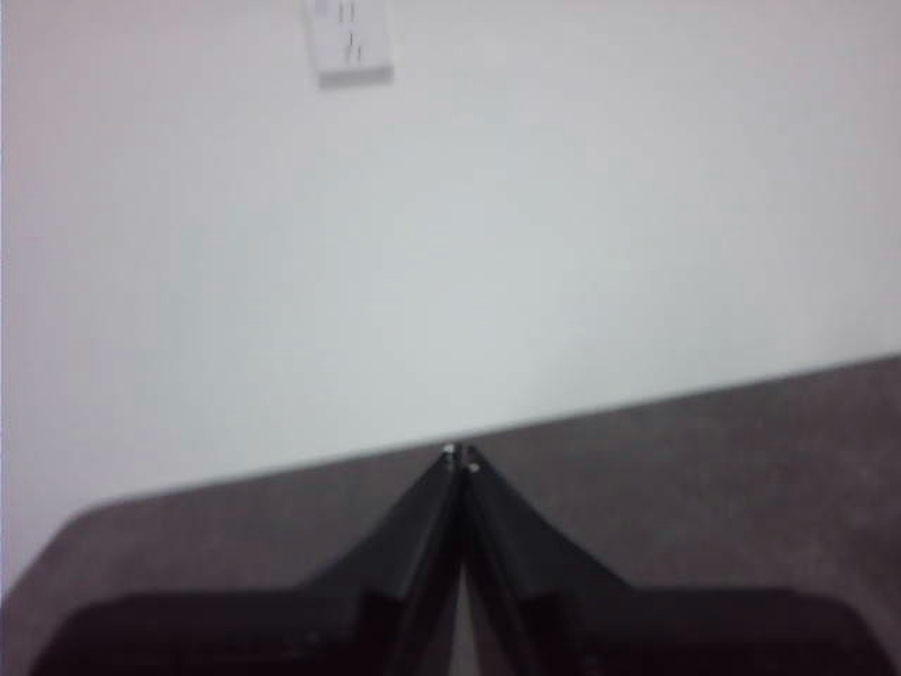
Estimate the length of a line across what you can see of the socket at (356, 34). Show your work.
Actual size ≈ 8.6 cm
Opposite edges: (312, 39), (387, 32)
Size in pixels = √((387 - 312)² + (39 - 32)²) = 75 px
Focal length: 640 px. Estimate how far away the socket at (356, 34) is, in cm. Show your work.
Depth = focal length · actual size / size in pixels = 640 · 8.6 / 75 = 73.4 cm
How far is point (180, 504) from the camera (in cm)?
78.6
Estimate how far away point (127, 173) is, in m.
0.725
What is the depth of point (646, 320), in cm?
88.8
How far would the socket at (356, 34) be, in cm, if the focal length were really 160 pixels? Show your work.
Depth = focal length · actual size / size in pixels = 160 · 8.6 / 75 = 18.3 cm
